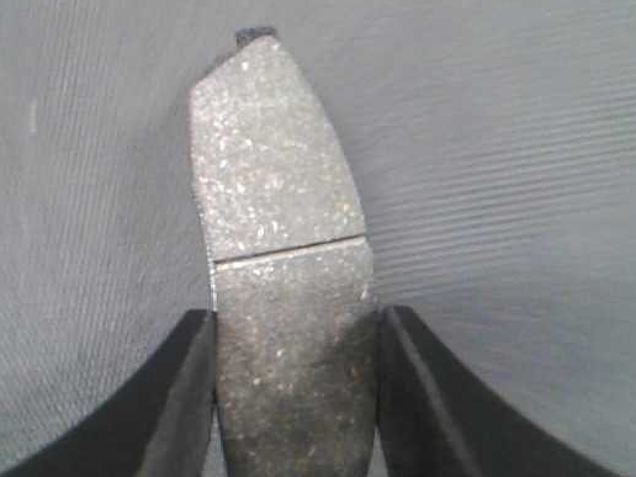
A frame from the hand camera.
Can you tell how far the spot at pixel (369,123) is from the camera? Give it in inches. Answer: about 6 inches
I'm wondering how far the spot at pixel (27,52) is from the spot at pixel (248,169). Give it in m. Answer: about 0.07 metres
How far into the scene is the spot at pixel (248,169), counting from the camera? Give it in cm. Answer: about 12 centimetres
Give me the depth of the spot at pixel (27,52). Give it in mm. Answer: about 147 millimetres
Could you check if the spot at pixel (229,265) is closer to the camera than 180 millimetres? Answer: yes
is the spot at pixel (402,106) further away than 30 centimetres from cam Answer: no
